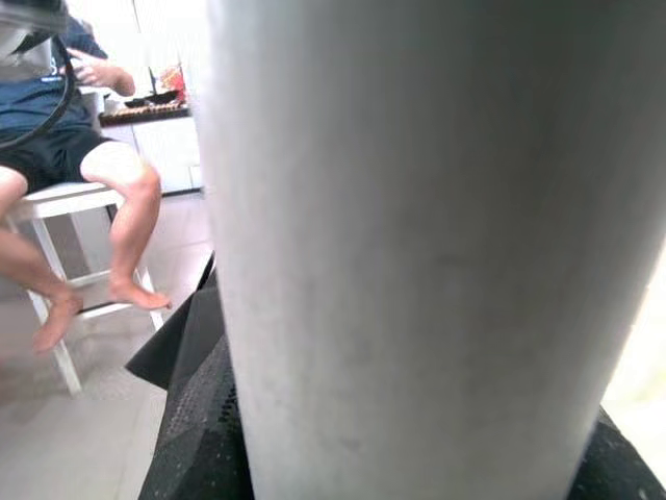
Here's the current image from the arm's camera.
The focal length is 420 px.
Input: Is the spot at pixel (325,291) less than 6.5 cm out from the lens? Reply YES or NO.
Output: YES.
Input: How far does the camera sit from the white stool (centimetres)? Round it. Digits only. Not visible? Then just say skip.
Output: 108
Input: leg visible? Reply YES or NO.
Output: YES.
